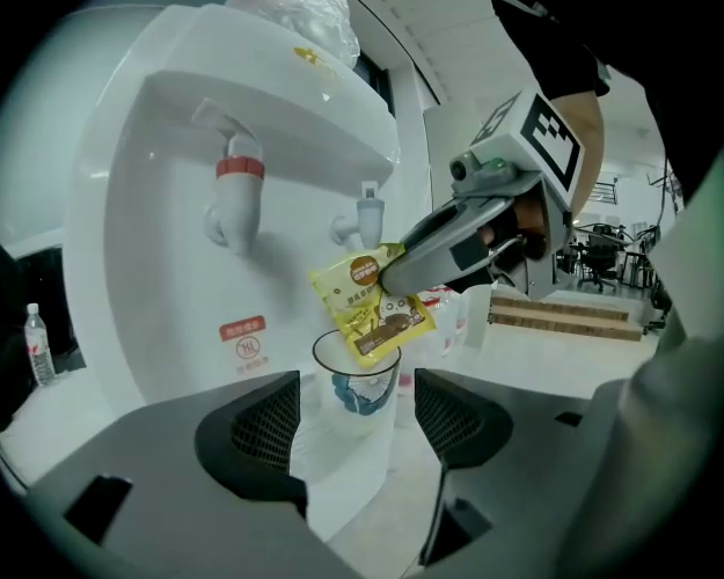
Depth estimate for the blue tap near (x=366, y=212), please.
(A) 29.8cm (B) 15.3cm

B

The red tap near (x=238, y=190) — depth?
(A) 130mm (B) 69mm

B

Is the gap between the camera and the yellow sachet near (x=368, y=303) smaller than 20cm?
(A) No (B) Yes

B

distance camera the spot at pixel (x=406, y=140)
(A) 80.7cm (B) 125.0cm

B

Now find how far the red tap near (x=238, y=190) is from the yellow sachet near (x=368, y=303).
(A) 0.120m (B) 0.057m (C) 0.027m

A

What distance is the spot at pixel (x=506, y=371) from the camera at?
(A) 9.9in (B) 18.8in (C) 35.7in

C

